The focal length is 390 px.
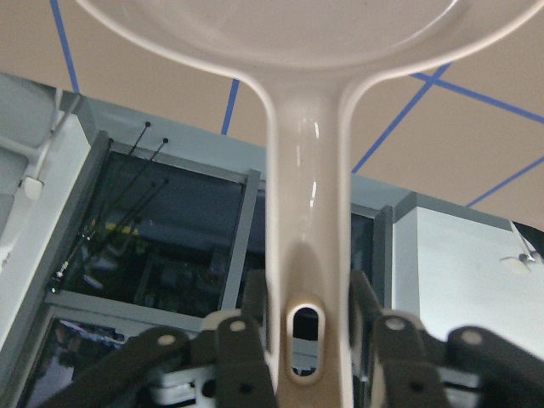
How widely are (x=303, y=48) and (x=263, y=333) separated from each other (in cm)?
12.3

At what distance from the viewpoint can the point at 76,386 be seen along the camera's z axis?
83 millimetres

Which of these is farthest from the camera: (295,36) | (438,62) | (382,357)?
(295,36)

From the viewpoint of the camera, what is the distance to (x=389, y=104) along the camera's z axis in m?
0.510

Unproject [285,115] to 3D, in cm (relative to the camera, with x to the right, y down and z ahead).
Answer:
(0.3, -3.3, 14.6)

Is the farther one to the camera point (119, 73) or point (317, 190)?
point (119, 73)

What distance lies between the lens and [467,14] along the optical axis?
0.535 ft

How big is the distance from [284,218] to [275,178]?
1.5 cm

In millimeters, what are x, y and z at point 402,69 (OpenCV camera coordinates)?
(46, -49, 144)

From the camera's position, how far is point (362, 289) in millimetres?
131

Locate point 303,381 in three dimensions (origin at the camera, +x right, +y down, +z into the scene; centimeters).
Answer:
(1.0, 6.3, 13.9)

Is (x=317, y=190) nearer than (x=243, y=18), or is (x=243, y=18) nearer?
(x=317, y=190)

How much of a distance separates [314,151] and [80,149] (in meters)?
1.824

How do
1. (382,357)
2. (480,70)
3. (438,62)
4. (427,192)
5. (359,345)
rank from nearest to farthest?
(382,357)
(359,345)
(438,62)
(480,70)
(427,192)

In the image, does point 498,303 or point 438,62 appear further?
point 498,303

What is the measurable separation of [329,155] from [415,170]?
0.510m

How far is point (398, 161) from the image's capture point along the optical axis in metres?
0.601

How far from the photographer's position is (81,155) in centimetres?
175.8

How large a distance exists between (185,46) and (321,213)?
0.087 metres

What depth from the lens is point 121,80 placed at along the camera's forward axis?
0.541m

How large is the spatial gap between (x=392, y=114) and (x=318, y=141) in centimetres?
41.8

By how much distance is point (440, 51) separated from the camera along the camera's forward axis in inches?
5.83

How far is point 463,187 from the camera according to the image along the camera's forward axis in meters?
0.630
